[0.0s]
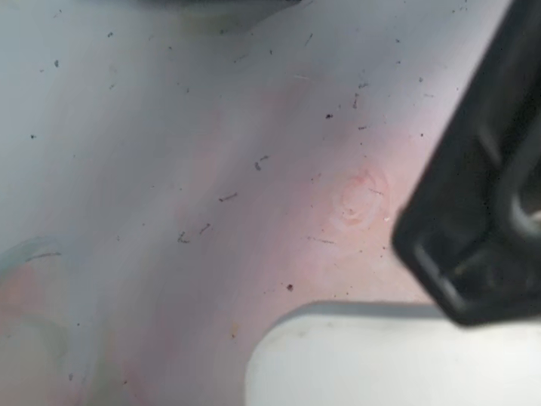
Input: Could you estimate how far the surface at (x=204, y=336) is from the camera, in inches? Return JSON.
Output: {"value_in": 10.5}
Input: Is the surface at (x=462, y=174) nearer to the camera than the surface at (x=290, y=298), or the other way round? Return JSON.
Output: {"value": "surface at (x=462, y=174)"}
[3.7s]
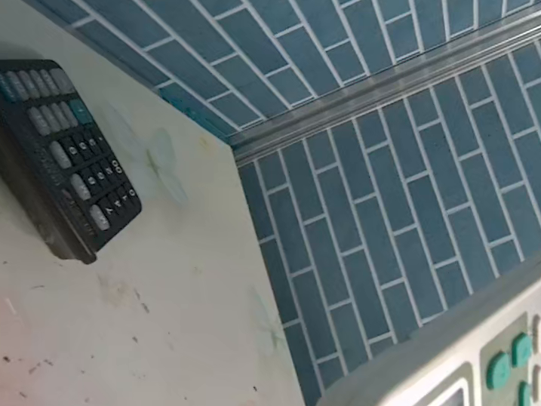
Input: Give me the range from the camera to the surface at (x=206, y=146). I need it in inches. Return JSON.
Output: {"value_in": 27.2}
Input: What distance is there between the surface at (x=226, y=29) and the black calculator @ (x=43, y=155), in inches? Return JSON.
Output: {"value_in": 11.5}
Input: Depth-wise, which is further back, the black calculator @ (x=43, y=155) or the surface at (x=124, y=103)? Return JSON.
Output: {"value": "surface at (x=124, y=103)"}
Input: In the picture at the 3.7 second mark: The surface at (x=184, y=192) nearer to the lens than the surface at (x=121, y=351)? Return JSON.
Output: {"value": false}
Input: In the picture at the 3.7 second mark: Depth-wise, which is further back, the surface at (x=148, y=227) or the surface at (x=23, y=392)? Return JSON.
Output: {"value": "surface at (x=148, y=227)"}
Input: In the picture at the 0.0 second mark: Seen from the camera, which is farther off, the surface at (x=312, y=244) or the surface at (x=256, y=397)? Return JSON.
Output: {"value": "surface at (x=312, y=244)"}
